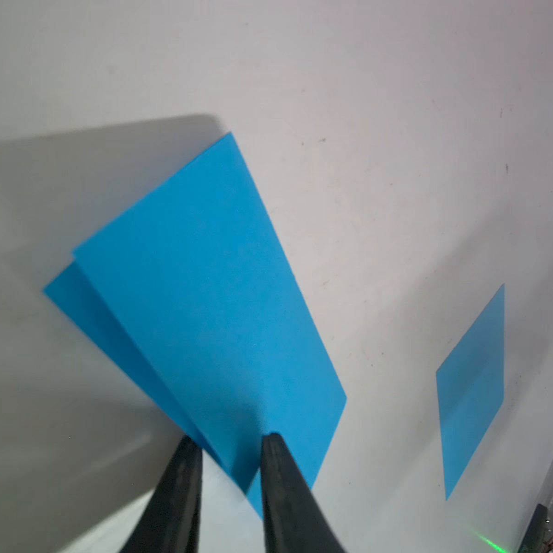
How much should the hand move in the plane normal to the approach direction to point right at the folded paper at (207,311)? 7mm to the left / 39mm up
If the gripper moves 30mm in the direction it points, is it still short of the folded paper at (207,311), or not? no
